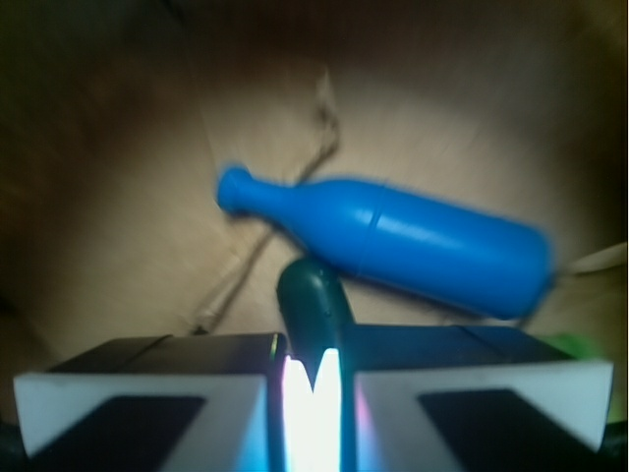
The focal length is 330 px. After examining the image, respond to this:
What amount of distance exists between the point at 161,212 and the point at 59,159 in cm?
5.2

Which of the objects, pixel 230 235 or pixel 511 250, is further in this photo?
pixel 230 235

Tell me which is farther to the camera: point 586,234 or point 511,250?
point 586,234

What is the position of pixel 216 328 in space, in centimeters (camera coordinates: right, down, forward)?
(-3.2, 3.4, 12.6)

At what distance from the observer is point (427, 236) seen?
0.328 ft

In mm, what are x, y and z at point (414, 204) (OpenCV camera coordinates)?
(37, -12, 104)

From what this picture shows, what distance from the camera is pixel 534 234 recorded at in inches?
3.87

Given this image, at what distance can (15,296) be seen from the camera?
130 mm

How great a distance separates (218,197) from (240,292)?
3.8 centimetres

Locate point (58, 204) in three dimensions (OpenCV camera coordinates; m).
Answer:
(-0.104, -0.016, 0.134)

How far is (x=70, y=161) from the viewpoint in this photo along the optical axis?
13.6 centimetres

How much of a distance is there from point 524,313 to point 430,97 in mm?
88

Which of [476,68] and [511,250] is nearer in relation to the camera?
[511,250]

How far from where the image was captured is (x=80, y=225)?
13.3 centimetres

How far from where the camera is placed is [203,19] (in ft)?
0.46

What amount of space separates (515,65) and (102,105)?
169mm

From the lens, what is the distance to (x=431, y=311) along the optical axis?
0.404 feet

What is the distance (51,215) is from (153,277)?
0.06m

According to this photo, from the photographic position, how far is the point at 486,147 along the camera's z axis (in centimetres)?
12.7

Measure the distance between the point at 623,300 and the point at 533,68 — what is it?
92 millimetres

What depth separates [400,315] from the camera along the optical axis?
0.12 metres
